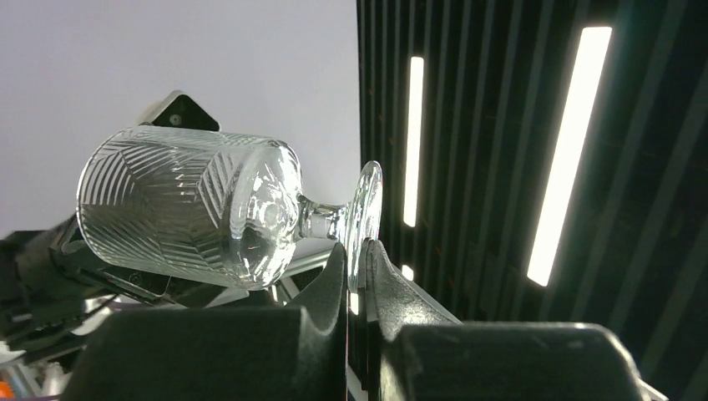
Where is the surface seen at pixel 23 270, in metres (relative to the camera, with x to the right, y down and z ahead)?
(-0.241, 0.050, 0.256)

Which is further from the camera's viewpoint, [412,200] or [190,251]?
[412,200]

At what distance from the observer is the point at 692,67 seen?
1.231 meters

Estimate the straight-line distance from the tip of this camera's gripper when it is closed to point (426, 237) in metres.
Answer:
2.551

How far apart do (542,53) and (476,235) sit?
3.499 feet

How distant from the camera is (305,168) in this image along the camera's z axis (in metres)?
0.822

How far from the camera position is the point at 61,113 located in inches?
22.48

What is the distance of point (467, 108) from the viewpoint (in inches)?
80.75

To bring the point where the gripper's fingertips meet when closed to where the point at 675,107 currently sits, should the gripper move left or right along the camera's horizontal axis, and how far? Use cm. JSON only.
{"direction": "right", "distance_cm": 114.1}

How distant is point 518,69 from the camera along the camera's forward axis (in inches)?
68.34

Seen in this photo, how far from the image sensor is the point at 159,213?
136 mm

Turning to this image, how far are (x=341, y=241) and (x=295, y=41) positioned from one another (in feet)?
2.201

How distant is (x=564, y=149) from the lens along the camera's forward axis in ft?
5.087

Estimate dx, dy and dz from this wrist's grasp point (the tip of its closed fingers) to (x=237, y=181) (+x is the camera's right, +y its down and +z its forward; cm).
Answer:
(-4.5, -2.6, -1.7)

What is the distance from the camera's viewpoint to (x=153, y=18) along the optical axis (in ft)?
1.922

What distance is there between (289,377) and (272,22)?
29.68 inches

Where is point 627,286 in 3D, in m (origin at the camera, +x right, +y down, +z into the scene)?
(1.165, 0.376, 1.553)

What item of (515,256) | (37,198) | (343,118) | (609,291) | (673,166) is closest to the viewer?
(37,198)

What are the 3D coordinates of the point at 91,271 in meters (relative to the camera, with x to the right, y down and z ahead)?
(-0.150, 0.040, 0.199)

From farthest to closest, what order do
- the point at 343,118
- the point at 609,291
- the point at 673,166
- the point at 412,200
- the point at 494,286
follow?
the point at 412,200 > the point at 494,286 > the point at 609,291 > the point at 673,166 > the point at 343,118

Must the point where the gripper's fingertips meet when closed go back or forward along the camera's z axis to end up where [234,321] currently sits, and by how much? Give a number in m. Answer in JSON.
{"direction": "back", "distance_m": 0.116}

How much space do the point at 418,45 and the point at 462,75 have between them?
0.413 metres

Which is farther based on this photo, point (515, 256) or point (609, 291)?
point (515, 256)

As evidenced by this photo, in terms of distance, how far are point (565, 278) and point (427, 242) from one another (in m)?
1.000

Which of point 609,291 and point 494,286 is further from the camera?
point 494,286

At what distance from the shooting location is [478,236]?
220.1 cm

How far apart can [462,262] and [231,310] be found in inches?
97.06
